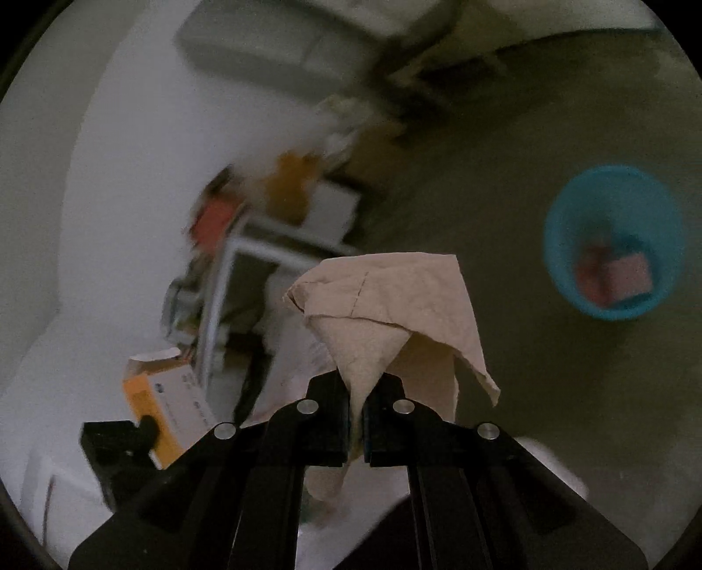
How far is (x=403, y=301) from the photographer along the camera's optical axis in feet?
0.36

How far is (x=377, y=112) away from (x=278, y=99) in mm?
841

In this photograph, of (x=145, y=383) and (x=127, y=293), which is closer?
(x=145, y=383)

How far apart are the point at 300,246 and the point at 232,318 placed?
0.87 meters

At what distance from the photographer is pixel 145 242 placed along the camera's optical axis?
162.3cm

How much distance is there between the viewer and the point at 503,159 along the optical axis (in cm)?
69.4

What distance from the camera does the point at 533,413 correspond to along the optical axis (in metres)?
0.45

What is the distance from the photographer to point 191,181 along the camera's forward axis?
1607 mm

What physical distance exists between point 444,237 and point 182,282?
104.0 centimetres

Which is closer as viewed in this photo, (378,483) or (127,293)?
(378,483)

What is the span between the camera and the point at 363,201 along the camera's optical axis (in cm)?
166.1

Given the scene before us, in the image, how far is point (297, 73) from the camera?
1.23 metres

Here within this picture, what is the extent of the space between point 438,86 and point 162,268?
7.548 ft

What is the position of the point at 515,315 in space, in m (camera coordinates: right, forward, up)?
(0.375, 0.573, -0.065)

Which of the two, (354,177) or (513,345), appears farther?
(354,177)

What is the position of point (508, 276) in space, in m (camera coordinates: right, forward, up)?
(0.381, 0.617, 0.034)

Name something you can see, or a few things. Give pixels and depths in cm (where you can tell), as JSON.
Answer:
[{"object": "blue waste basket", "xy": [614, 241]}, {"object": "crumpled brown paper napkin", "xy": [386, 303], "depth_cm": 11.0}]

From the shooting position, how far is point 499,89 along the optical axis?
728 millimetres
